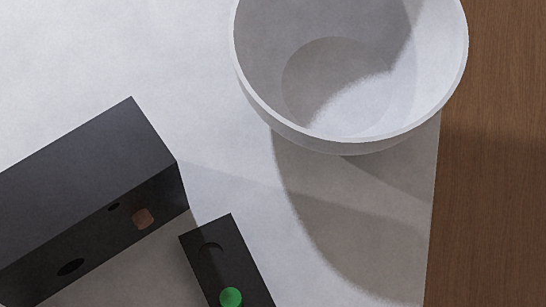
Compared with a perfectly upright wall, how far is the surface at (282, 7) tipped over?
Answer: Roughly 30 degrees.
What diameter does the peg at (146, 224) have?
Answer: Roughly 1.7 cm.
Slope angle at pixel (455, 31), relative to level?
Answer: Roughly 84 degrees.
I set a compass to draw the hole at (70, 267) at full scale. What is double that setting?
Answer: Roughly 2.8 cm.
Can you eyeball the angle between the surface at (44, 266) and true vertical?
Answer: Roughly 0 degrees.
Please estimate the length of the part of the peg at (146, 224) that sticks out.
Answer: Roughly 1.2 cm.
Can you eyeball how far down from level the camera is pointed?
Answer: Roughly 68 degrees.
